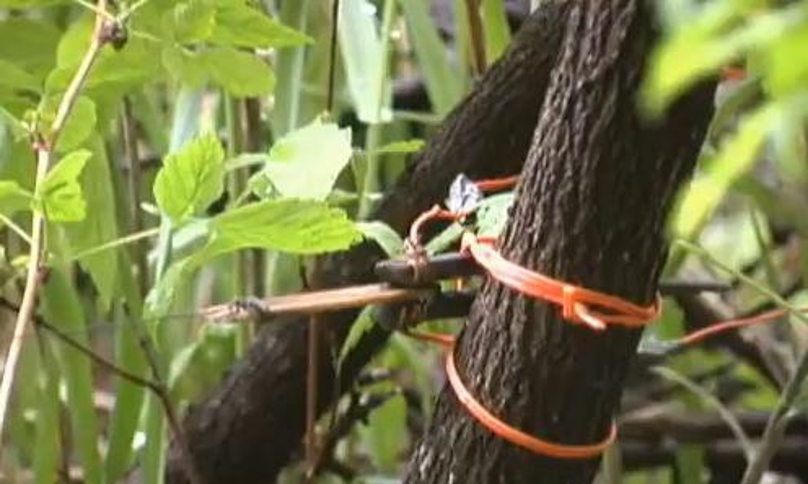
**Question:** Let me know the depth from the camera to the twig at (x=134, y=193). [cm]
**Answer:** It's 151.4 cm away.

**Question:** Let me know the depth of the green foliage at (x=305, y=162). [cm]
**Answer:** It's 116.5 cm away.

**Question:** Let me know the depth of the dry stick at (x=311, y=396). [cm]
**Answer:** It's 143.6 cm away.

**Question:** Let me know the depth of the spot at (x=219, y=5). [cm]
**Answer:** It's 115.3 cm away.

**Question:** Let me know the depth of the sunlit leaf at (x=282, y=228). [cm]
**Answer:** It's 110.7 cm away.

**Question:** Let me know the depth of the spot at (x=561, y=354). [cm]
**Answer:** It's 115.3 cm away.

